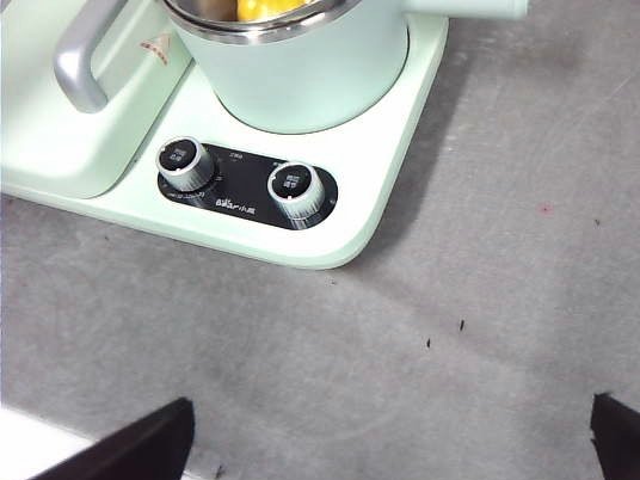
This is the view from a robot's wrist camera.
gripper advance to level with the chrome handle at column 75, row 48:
28 centimetres.
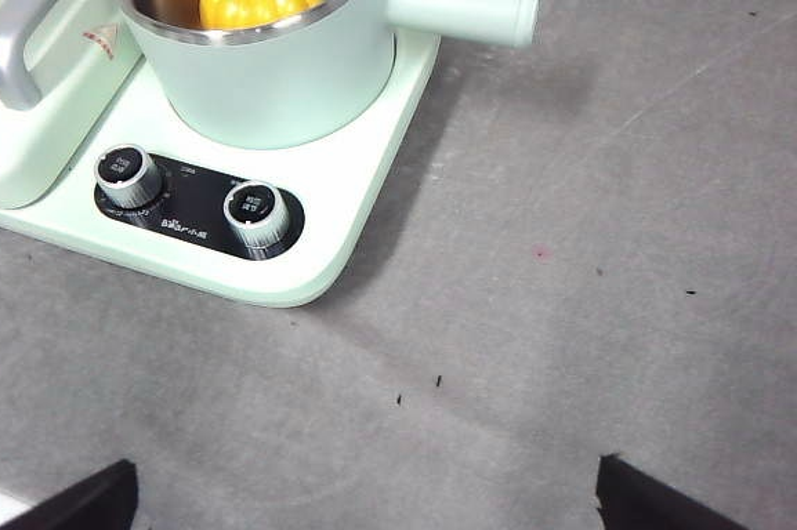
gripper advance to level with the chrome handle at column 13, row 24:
29 centimetres.
